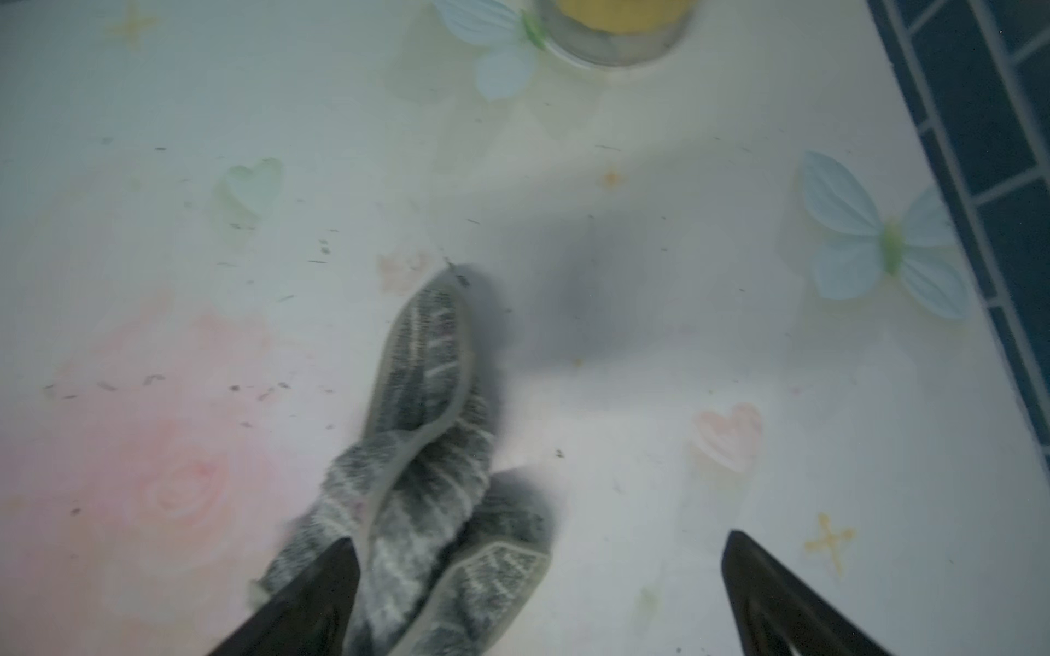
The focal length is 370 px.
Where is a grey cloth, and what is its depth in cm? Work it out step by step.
Location: (454, 558)
Edge pixels: (353, 445), (541, 545)
Size in the image = √((541 - 353)² + (545 - 445)²) = 213 px
Actual size ≈ 9.5 cm
Distance = focal length · actual size / size in the image = 370 · 9.5 / 213 = 16.5 cm
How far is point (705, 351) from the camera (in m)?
0.201
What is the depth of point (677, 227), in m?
0.212
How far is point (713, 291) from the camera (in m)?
0.206
